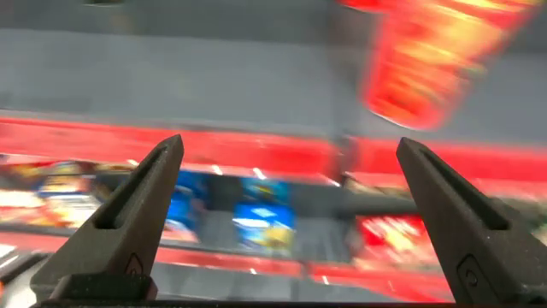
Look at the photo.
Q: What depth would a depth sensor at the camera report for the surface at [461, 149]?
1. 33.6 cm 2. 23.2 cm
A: 2
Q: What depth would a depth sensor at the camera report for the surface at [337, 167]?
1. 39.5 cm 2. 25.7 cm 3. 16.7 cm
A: 2
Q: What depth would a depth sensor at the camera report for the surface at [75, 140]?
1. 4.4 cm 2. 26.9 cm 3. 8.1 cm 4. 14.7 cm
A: 2
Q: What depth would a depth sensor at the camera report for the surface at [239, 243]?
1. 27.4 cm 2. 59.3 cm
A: 2
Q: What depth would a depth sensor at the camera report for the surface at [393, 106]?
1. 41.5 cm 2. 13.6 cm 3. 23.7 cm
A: 3
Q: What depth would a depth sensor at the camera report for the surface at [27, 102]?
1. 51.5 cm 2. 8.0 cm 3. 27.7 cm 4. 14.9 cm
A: 3
